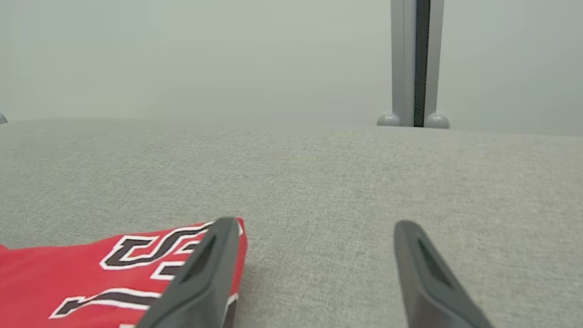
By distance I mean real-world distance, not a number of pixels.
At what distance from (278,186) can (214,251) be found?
0.695 ft

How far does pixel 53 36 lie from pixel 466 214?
864 mm

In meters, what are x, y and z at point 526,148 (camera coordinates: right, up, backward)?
(0.191, 0.013, -0.315)

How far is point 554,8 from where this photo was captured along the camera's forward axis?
1.723 feet

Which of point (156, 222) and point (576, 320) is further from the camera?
point (156, 222)

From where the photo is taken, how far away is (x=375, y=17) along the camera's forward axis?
618mm

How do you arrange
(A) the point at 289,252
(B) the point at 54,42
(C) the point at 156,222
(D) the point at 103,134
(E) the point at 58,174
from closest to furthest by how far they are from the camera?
(A) the point at 289,252 < (C) the point at 156,222 < (E) the point at 58,174 < (D) the point at 103,134 < (B) the point at 54,42

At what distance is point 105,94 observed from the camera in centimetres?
87.0

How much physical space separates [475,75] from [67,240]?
573 mm

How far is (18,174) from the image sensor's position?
15.79 inches

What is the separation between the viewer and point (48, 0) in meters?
0.788

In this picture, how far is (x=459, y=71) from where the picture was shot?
0.612 metres

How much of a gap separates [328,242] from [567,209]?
0.486ft

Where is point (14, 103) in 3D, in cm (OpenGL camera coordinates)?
(-63.5, 13.7, -97.0)

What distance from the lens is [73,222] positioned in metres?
0.301

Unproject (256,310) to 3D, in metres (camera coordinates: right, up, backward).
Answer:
(-0.018, -0.074, -0.198)

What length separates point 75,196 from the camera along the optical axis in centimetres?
33.7

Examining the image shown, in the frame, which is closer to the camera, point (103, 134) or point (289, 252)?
point (289, 252)

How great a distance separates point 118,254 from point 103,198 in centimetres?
14.1

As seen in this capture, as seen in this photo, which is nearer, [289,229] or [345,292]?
[345,292]

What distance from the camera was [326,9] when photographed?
2.083 feet

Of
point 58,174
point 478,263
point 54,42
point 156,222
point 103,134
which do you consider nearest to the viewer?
point 478,263

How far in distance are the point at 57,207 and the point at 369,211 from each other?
0.244 meters
